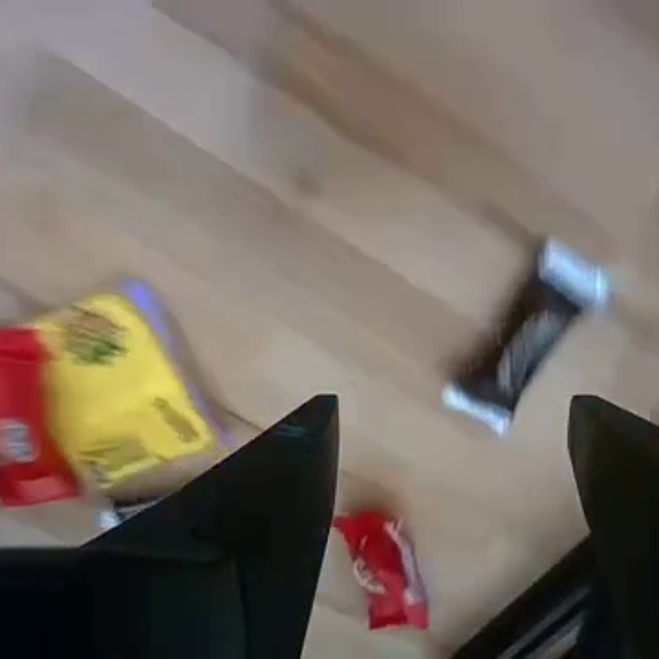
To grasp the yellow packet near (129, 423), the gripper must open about 2.2 inches.
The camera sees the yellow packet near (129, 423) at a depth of 9.9 inches.
